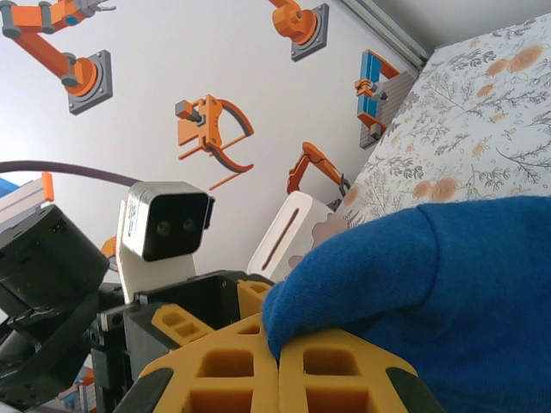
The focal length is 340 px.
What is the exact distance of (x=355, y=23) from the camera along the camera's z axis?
0.681 meters

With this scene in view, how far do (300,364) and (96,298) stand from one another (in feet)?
0.720

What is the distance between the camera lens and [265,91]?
2.192 ft

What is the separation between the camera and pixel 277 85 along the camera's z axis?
67.1 centimetres

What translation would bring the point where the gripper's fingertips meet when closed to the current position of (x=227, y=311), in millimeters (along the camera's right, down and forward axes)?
(-32, 35, 126)

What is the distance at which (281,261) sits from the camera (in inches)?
22.35

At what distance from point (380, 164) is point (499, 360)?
0.556 m

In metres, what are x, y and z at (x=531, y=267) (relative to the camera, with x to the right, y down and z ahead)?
(0.068, 0.016, 0.089)

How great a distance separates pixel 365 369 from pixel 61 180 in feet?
2.252

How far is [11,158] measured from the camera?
58.6 centimetres

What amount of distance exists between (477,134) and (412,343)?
0.448 meters

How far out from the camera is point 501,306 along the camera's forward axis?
0.088 meters

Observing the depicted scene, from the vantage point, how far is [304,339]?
7.4cm

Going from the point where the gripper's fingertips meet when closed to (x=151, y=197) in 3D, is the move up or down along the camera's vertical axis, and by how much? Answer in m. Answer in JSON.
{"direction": "up", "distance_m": 0.039}

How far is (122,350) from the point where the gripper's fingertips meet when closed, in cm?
12.3

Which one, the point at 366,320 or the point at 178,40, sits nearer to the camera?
the point at 366,320

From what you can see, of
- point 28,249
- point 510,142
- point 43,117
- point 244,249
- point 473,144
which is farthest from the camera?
point 244,249

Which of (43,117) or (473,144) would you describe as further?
(43,117)

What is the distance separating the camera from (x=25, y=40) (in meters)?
0.554

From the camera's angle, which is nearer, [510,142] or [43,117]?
[510,142]

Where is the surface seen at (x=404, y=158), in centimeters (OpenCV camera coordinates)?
(21.4, -7.9, 56.5)

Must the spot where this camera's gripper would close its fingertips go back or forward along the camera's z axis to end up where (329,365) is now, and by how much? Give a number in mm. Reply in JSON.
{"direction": "back", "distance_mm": 20}

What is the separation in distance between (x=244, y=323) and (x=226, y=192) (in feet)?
2.033

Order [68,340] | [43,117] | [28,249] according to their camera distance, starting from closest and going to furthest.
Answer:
1. [28,249]
2. [68,340]
3. [43,117]

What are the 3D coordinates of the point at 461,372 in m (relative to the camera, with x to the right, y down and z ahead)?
(0.051, 0.046, 0.092)

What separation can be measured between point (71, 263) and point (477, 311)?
233 millimetres

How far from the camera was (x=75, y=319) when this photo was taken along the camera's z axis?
23.5 cm
